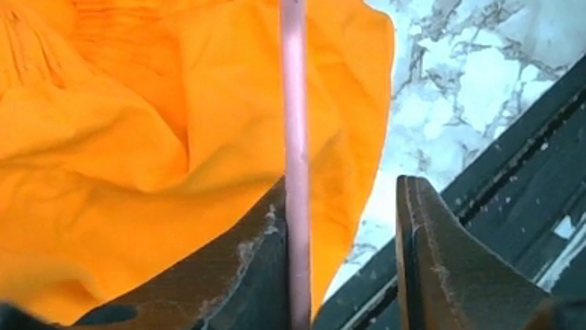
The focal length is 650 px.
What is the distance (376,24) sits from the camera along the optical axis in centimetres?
26.1

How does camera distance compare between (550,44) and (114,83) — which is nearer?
(114,83)

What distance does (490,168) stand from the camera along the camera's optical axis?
0.386 metres

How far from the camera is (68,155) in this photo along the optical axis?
0.689 feet

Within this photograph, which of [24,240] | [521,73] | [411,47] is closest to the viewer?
[24,240]

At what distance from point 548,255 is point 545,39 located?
14.2cm

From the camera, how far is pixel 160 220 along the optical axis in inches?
9.08

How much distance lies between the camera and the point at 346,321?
1.114 ft

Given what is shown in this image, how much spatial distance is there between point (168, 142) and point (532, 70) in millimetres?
278

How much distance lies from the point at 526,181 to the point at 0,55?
305 mm

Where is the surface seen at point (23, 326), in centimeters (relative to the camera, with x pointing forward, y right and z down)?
(3.8, -1.4, 0.9)

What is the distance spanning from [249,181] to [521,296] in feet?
0.511

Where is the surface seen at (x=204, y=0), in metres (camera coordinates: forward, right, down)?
(0.237, -0.031, -0.059)

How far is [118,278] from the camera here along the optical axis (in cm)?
23.4

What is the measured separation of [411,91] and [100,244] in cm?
20.1

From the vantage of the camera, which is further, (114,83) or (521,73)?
(521,73)

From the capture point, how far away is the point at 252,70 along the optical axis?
22.6 centimetres

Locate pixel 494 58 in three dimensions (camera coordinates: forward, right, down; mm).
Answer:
(393, 126, -67)

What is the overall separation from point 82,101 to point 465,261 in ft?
0.483

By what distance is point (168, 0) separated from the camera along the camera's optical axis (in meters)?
0.241

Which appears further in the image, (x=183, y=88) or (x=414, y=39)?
(x=414, y=39)

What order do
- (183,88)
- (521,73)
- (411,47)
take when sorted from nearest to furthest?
(183,88)
(411,47)
(521,73)

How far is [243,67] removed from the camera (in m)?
0.224
